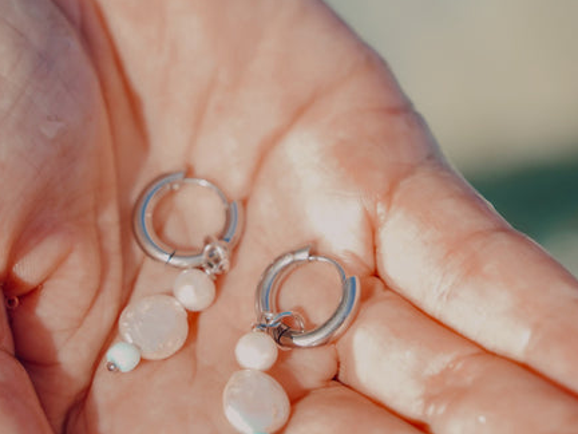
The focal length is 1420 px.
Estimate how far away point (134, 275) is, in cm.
20.9
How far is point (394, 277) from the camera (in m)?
0.199
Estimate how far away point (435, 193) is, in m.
0.199
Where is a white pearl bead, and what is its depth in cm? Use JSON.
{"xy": [154, 326], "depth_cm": 19.7}
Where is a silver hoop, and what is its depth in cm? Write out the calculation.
Pixel: (212, 244)
Endpoints: (137, 202), (232, 248)
Apparent size = √((232 − 137)² + (248 − 202)²) = 106 px
Real size ≈ 1.6 cm
Depth = focal length × real size ÷ apparent size = 1420 × 1.6 ÷ 106 = 21.4 cm
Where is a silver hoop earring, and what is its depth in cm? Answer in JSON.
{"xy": [262, 351], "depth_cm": 19.5}
